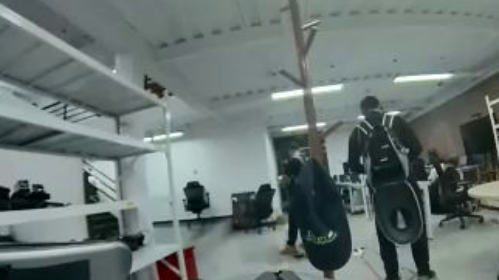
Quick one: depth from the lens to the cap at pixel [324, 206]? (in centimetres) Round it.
55

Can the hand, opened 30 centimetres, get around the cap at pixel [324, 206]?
yes

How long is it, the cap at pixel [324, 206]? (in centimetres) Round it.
28

